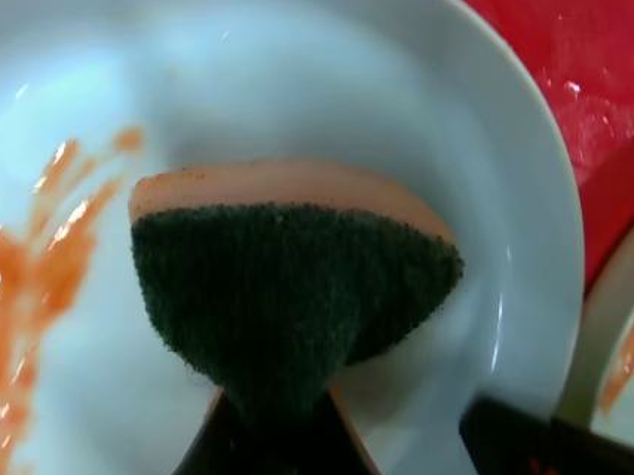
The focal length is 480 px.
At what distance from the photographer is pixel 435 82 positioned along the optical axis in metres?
0.12

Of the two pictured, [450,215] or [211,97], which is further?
[450,215]

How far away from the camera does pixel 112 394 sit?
0.11 metres

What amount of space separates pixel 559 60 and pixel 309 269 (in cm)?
10.8

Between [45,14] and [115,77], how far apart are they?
1.5 centimetres

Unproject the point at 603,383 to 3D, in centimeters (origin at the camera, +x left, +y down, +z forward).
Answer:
(-8.9, 4.6, 15.7)

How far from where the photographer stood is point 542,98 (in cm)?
12.4

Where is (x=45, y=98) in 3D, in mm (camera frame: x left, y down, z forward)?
(50, -26, 84)

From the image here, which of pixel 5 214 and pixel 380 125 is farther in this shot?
pixel 380 125

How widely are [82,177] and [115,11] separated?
0.03 metres

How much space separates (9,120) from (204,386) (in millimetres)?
72

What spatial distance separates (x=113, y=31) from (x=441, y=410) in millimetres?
136

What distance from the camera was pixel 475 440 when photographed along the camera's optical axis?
0.15 m

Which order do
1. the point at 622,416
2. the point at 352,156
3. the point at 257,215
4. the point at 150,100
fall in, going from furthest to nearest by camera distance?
the point at 622,416
the point at 352,156
the point at 150,100
the point at 257,215

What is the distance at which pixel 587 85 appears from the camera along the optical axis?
0.471 ft

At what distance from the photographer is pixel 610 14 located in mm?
140

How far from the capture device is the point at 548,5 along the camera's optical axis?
0.13 m

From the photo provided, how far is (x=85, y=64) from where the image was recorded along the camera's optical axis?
0.09 meters

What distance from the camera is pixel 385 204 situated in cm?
11.8

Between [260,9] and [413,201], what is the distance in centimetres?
5.9

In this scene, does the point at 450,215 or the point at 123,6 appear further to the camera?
the point at 450,215

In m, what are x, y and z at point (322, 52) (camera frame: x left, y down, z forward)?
(-0.001, -0.040, 0.104)

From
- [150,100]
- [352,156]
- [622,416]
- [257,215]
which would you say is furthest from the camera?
[622,416]
